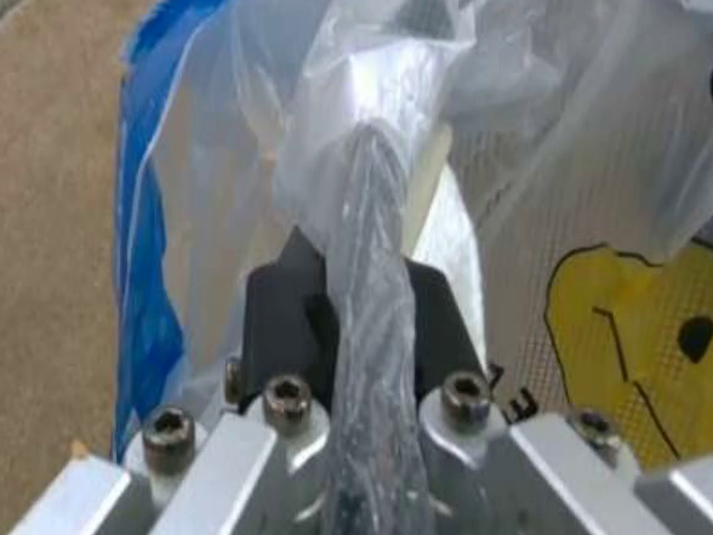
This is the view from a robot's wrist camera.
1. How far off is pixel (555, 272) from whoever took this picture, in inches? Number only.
8.8
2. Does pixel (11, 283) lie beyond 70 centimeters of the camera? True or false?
False
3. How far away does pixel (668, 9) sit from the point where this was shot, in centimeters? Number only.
17.5
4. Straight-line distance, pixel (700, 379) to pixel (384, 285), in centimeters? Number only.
16.6
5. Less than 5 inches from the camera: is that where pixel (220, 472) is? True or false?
True
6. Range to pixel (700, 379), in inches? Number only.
8.8
